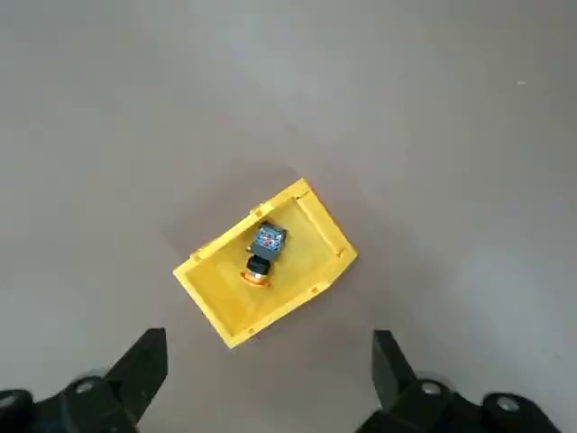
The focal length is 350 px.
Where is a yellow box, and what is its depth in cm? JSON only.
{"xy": [317, 253], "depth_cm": 44.8}
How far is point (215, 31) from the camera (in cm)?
42.7
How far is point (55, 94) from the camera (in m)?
0.47
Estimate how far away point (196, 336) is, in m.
0.50
